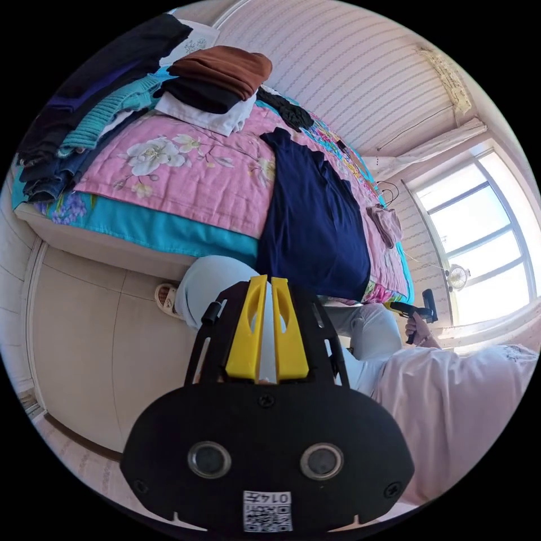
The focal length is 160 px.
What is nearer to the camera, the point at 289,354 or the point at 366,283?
the point at 289,354

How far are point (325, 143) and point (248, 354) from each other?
143.1 centimetres

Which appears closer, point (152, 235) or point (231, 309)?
point (231, 309)

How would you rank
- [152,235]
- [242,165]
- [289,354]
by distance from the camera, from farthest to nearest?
[242,165], [152,235], [289,354]

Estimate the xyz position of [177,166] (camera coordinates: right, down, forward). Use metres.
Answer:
(-0.203, -0.234, 0.254)

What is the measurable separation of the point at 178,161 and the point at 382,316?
0.81 meters

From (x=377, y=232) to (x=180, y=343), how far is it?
48.36 inches

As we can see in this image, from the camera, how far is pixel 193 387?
47 millimetres

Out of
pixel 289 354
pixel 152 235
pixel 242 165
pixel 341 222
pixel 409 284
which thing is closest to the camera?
pixel 289 354

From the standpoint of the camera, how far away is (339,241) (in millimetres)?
498

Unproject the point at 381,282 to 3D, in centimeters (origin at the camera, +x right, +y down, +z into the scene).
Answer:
(52.4, 2.7, 66.5)

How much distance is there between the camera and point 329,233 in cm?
47.5

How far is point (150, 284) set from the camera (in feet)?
2.10

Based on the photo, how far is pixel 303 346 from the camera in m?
0.07

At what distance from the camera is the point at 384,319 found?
52.2 cm

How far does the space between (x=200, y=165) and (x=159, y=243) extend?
0.648ft

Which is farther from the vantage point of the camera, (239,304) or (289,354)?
(239,304)

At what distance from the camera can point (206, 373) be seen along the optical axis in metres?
0.06

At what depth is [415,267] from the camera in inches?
58.25

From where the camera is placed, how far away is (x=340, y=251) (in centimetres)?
48.4

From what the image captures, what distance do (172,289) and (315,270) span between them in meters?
0.61

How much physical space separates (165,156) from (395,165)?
2.79 metres

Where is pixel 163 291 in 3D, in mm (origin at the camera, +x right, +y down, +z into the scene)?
(-499, 69, 625)
